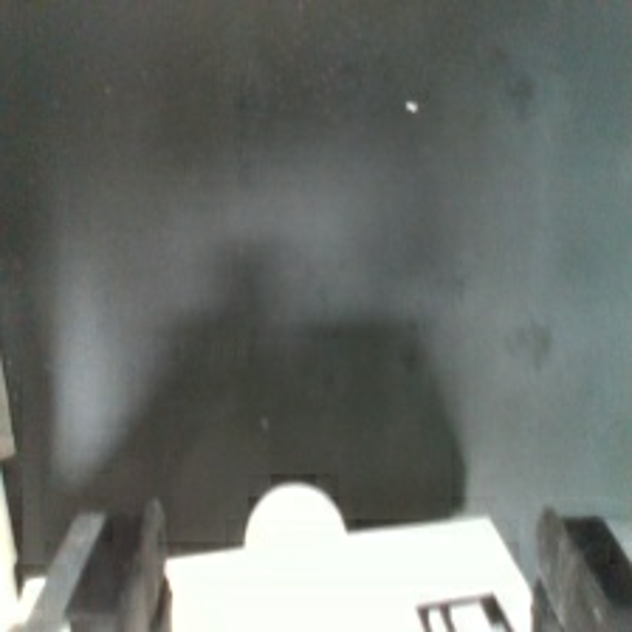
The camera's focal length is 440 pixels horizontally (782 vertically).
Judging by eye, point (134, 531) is 7.3 centimeters from the camera.
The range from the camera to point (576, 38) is 10.9 centimeters.
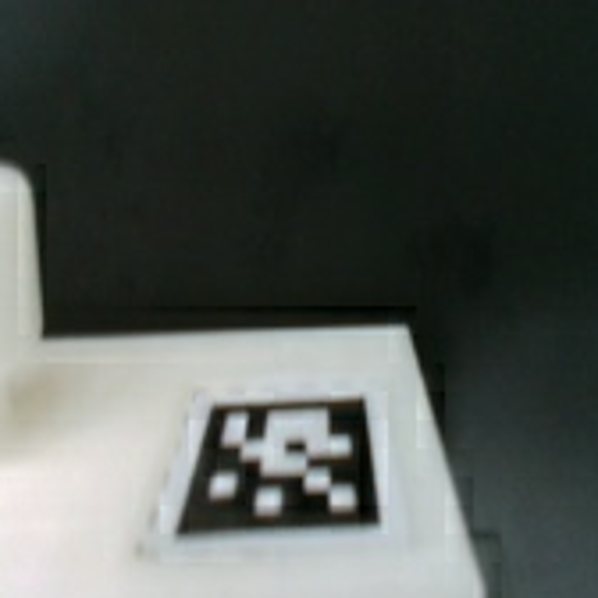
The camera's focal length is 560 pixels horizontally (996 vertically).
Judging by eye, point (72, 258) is 10.1 centimeters from the camera.
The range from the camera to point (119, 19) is 9.5 centimeters.
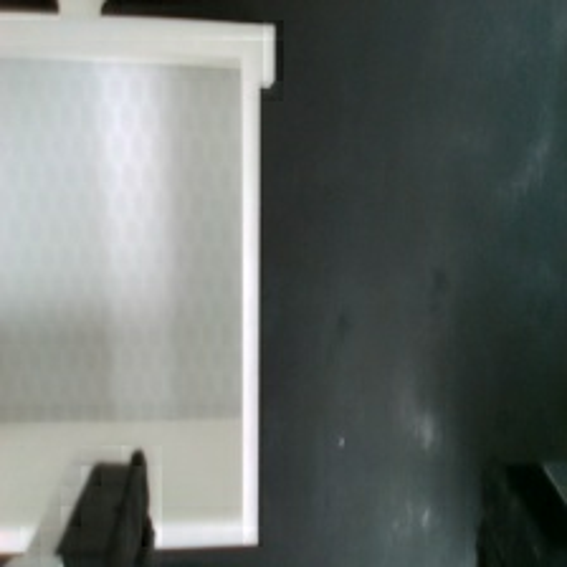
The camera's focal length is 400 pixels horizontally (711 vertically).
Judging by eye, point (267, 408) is 16.3 centimeters from the camera.
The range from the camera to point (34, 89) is 14.0 centimeters.
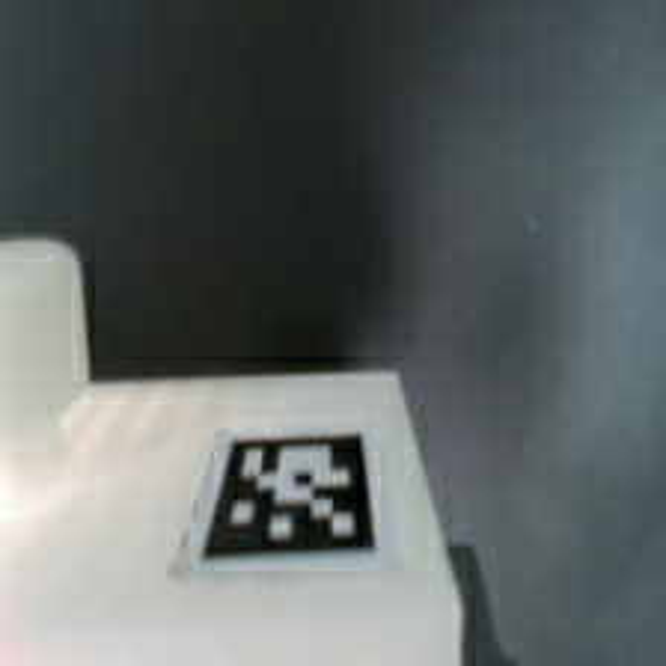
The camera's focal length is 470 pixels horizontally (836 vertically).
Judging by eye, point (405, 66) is 9.6 centimeters from the camera.
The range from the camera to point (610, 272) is 10.4 centimeters.
